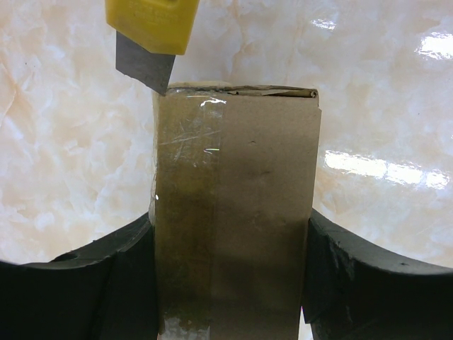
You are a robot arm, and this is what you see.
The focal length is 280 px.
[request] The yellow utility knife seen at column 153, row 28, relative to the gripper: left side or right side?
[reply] Left
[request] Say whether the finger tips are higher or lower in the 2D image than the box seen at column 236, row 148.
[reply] Lower
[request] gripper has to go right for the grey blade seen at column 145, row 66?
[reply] No
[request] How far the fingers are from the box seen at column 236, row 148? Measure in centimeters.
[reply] 5.4 centimeters
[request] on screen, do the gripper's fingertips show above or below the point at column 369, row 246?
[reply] Above
